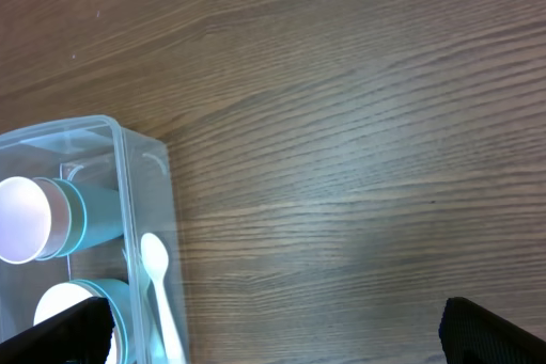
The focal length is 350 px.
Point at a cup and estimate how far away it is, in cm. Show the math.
Pixel: (26, 217)
Edges: (26, 178), (26, 262)
Size in the image = 262 - 178 = 84 px
Physical size ≈ 7.2 cm
Depth = focal length * physical size / size in the image = 350 * 7.2 / 84 = 30.0 cm
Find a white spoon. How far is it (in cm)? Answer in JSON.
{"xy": [154, 252], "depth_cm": 37.4}
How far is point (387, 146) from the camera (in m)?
0.336
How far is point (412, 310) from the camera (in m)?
0.327
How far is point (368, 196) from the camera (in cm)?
34.0
